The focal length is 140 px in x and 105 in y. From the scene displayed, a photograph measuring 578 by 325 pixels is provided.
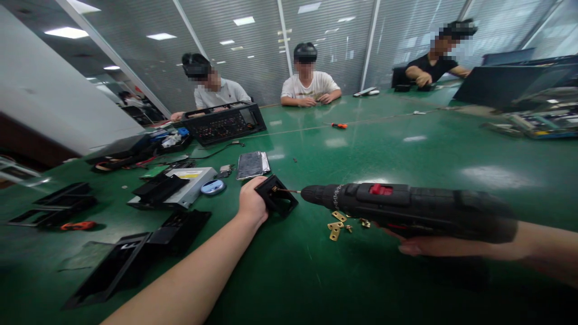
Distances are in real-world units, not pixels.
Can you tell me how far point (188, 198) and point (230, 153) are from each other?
0.347 metres

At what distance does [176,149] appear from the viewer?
2.391 ft

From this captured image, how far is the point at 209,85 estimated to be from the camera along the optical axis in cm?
120.1

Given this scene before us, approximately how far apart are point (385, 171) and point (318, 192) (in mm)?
286

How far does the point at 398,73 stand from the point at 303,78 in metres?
1.049

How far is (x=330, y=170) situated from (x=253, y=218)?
264mm

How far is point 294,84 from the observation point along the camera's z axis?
1327 millimetres

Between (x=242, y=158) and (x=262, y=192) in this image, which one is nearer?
(x=262, y=192)

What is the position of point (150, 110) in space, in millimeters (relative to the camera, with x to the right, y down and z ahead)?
(-5587, -2996, 5553)

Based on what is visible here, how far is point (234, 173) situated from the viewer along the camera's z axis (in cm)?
47.4

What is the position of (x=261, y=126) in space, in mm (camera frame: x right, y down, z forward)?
(-170, -312, 805)

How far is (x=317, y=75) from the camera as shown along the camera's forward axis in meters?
1.289

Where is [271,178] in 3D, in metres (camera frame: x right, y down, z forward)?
(-0.038, 0.030, 0.278)

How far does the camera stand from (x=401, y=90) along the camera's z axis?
44.08 inches

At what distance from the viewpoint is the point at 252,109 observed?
0.695 metres

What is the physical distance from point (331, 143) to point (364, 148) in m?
0.125

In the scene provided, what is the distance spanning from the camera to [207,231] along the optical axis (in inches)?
11.99

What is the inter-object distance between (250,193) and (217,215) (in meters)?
0.163

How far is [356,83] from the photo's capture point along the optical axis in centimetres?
240.2
